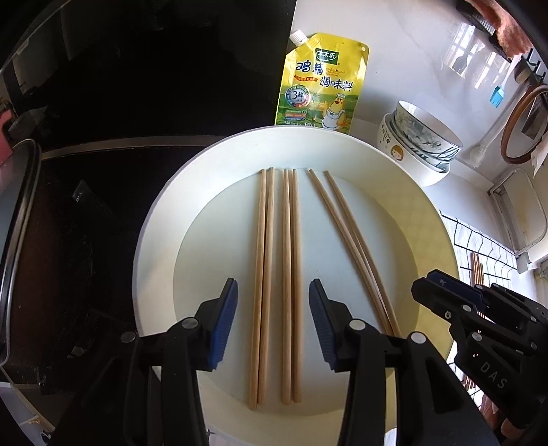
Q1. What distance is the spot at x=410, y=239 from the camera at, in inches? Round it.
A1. About 9in.

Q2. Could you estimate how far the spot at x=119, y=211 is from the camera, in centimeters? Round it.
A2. About 21cm.

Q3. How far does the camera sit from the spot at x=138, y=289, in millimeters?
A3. The camera is 112mm from the spot at x=138, y=289.

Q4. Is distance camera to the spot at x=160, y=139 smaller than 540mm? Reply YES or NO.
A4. YES

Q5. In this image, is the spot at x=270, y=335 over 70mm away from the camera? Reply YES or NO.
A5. YES

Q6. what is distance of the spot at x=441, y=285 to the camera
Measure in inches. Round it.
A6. I'd say 5in.

